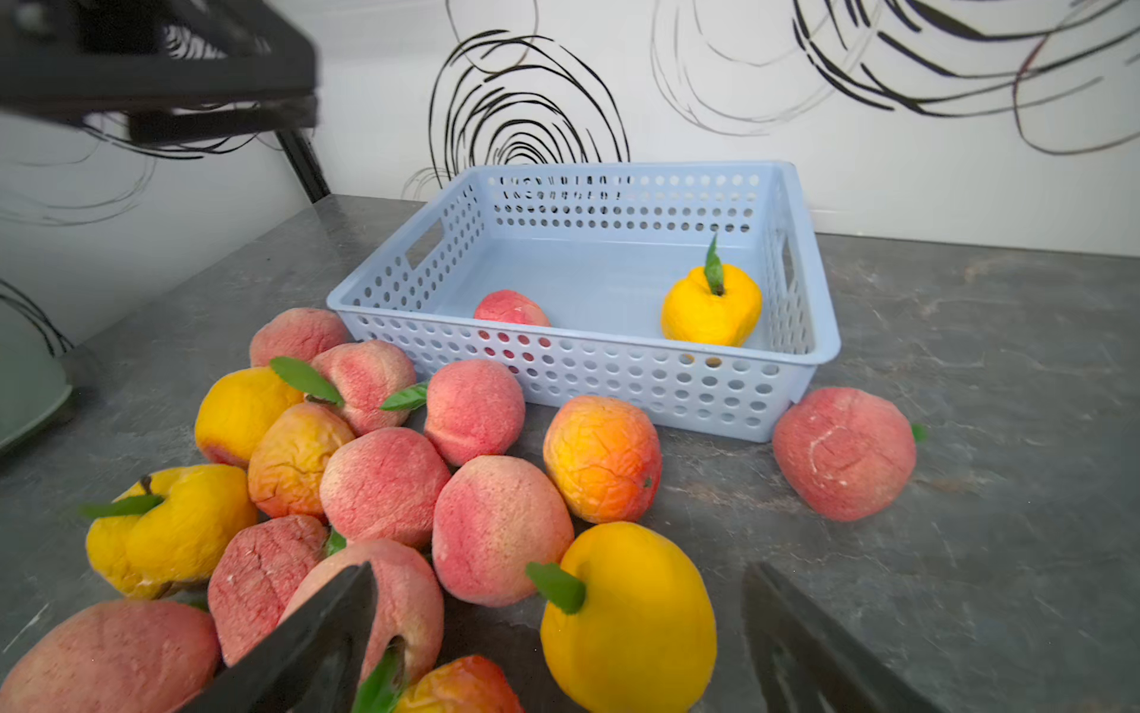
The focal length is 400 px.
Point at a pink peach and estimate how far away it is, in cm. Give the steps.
Position in the image: (477, 407)
Opposite edges: (427, 412), (524, 412)
Size in pixels = 524 − 427 = 97 px
Actual size ≈ 6.0 cm
Depth = focal length × actual size ÷ size in pixels = 400 × 6.0 ÷ 97 = 24.7 cm
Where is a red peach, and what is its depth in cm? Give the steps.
Position in the image: (841, 439)
Opposite edges: (798, 492), (896, 407)
Size in pixels = √((896 − 798)² + (492 − 407)²) = 130 px
Actual size ≈ 6.5 cm
Depth = focal length × actual size ÷ size in pixels = 400 × 6.5 ÷ 130 = 20.0 cm
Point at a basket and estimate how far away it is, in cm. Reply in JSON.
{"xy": [588, 236], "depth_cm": 46.0}
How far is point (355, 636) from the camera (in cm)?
8.6
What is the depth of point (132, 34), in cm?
16.3
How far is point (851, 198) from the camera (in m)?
0.44
